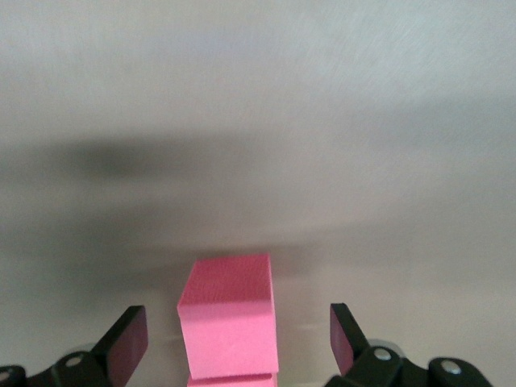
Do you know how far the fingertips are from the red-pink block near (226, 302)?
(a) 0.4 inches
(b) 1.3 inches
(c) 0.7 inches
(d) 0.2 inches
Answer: b
